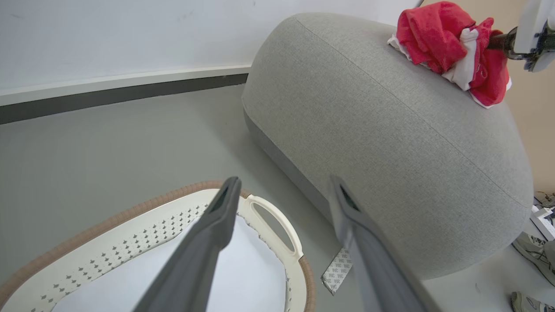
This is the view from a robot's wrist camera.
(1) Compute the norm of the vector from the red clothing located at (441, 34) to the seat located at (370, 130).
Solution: 7.1 inches
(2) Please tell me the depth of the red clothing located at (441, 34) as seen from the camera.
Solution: 12.7 inches
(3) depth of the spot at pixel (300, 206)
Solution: 20.9 inches
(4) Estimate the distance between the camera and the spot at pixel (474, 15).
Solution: 44.8 inches
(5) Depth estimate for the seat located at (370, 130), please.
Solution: 13.3 inches
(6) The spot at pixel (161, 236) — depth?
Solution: 12.2 inches
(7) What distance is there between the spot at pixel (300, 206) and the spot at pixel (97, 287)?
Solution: 15.8 inches
